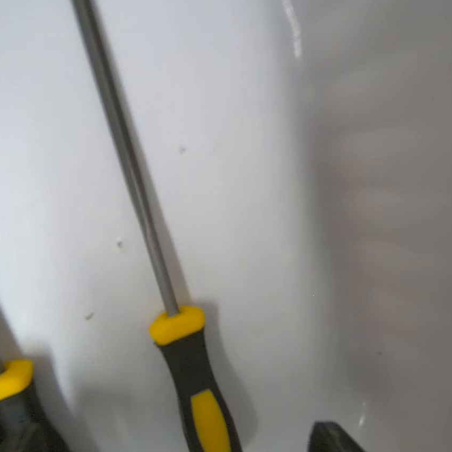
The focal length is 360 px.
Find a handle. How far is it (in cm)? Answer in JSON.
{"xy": [208, 427], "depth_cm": 11.0}
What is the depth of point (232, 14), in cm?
9.4
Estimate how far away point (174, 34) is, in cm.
9.3
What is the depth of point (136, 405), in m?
0.12
